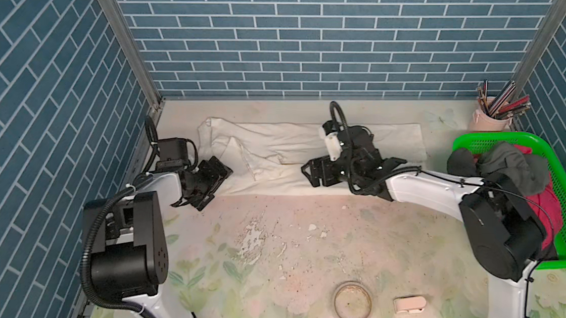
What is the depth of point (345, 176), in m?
0.824
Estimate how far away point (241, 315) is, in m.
0.814
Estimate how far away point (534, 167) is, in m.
0.943
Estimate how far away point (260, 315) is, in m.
0.814
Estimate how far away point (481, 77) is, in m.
1.208
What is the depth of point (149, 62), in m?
1.154
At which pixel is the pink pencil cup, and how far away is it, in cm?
(479, 121), 106.5 cm
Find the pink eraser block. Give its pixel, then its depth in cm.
(403, 304), 79.9 cm
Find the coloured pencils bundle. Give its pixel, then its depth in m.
(503, 103), 1.071 m
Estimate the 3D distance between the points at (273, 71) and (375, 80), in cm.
33.0
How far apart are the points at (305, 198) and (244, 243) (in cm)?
19.4
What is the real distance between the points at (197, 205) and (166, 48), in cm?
51.3
